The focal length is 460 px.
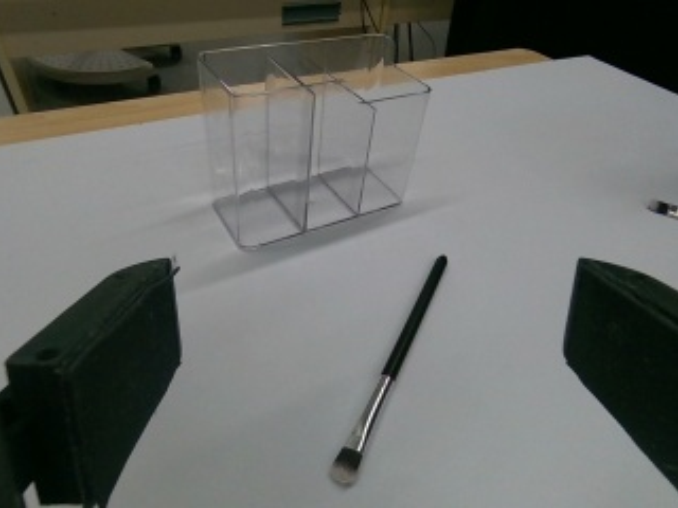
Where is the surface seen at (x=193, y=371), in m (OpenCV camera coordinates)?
(-0.070, 0.056, 0.218)

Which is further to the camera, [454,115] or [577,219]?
[454,115]

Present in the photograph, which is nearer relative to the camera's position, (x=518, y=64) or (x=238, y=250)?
(x=238, y=250)

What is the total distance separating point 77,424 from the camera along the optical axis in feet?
0.196

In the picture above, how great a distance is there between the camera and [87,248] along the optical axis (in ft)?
0.894

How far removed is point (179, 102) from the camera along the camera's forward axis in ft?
1.526

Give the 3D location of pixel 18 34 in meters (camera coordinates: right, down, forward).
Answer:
(-0.818, -0.559, 1.137)

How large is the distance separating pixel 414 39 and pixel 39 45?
4.357 feet

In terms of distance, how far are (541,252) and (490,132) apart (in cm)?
17.2

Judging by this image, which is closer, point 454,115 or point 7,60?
point 454,115

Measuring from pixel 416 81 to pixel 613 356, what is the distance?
0.785 ft

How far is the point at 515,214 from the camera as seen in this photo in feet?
1.127

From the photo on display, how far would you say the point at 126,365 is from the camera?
71 mm

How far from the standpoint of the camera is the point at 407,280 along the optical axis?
280mm

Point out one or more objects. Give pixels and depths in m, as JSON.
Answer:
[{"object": "organizer", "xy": [310, 136], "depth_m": 0.252}]

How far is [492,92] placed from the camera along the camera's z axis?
518mm

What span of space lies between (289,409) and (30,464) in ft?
0.514

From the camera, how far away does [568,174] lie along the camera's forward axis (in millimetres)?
395
